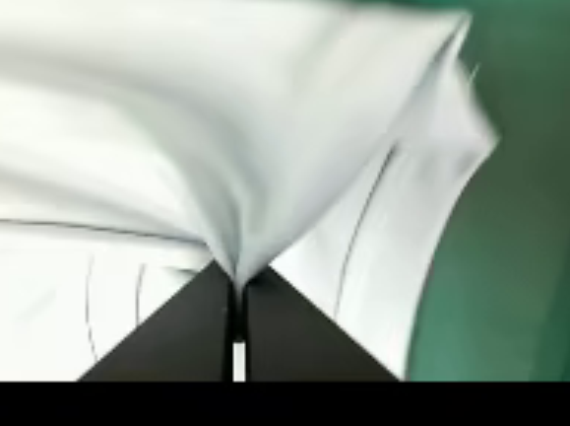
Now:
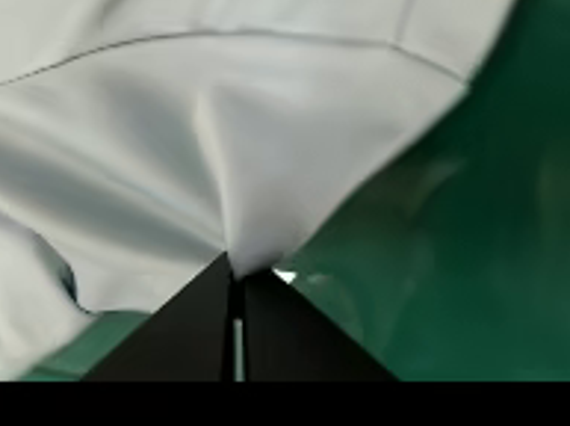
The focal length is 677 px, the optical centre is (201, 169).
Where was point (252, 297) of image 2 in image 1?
on the gripper
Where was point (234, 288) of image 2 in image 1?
on the gripper
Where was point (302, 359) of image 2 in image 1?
on the gripper
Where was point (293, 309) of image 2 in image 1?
on the gripper
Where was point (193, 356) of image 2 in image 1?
on the gripper
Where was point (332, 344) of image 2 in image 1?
on the gripper
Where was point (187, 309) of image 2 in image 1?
on the gripper
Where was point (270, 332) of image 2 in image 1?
on the gripper
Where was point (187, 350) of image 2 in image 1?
on the gripper
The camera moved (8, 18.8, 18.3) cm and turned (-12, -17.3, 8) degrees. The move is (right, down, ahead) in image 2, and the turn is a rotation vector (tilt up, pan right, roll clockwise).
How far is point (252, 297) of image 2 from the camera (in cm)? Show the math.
Same point in image 1: it moves with the camera, so can't triangulate
Depth ≈ 14.1 cm
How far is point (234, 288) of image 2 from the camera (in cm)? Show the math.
Same point in image 1: it moves with the camera, so can't triangulate
Depth ≈ 14.5 cm
